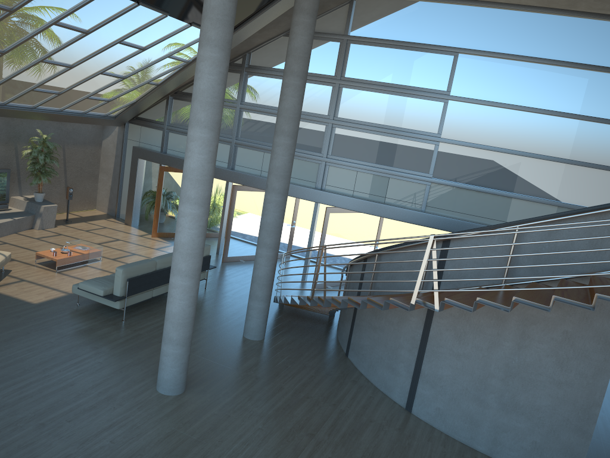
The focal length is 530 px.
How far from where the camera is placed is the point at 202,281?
1158 centimetres

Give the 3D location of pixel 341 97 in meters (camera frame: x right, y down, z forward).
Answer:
(0.82, -2.99, 12.01)

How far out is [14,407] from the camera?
20.0ft

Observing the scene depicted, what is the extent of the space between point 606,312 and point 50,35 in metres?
9.53

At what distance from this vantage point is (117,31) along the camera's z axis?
9806mm

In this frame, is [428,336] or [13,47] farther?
[13,47]

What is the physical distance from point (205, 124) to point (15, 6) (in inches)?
170

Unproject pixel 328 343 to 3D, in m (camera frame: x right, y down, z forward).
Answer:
(0.42, 2.04, 9.40)

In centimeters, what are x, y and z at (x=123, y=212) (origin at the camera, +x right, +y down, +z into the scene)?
(-545, -49, 1586)

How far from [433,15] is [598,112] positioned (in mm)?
3852

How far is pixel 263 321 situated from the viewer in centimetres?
899

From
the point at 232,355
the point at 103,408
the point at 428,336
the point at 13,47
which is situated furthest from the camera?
the point at 13,47

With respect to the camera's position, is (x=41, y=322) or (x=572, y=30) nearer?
(x=41, y=322)

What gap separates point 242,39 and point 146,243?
574 cm

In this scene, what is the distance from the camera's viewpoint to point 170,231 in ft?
48.3

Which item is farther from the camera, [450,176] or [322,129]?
[322,129]

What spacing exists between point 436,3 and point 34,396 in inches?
400

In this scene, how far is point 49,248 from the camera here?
11979 millimetres

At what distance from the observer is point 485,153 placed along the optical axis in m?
11.2

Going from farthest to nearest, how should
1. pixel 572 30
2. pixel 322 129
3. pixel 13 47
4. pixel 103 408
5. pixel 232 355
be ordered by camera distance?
1. pixel 322 129
2. pixel 572 30
3. pixel 13 47
4. pixel 232 355
5. pixel 103 408

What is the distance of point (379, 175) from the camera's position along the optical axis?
39.1 feet

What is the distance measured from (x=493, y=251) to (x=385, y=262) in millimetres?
1469

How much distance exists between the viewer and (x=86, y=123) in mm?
14310
